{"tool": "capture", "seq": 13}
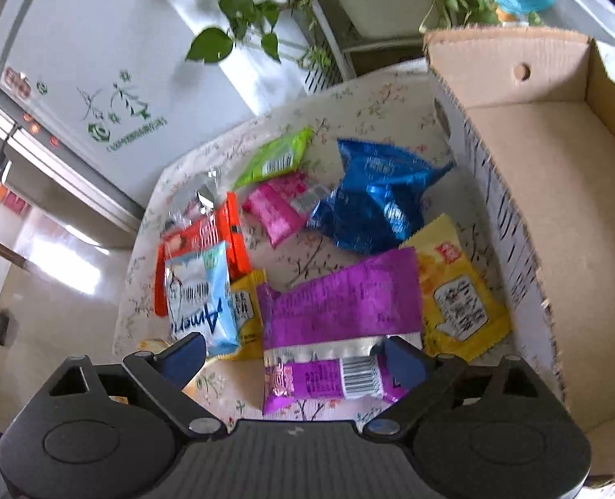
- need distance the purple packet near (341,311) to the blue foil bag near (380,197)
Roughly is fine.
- Around 3 inches, point to point.
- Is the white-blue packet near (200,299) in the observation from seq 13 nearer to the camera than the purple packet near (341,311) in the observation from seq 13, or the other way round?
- That's the purple packet.
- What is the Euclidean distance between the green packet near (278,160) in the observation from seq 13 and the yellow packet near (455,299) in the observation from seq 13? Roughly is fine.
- Close to 8 inches.
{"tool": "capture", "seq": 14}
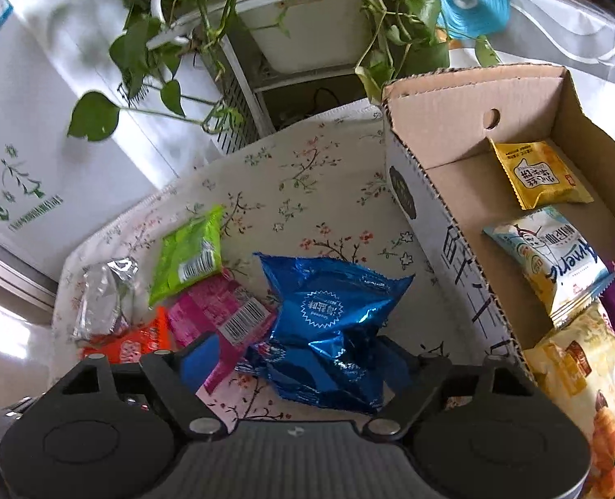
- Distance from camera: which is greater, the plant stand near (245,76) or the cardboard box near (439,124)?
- That would be the plant stand.
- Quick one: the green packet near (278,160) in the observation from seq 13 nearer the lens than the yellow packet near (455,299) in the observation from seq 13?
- No.
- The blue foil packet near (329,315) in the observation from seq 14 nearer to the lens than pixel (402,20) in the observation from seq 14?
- Yes.
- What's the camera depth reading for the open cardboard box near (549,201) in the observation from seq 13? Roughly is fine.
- Somewhere near 7 inches.
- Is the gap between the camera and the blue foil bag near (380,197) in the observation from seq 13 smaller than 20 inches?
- Yes.
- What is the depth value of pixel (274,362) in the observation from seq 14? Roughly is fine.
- Estimated at 6 inches.
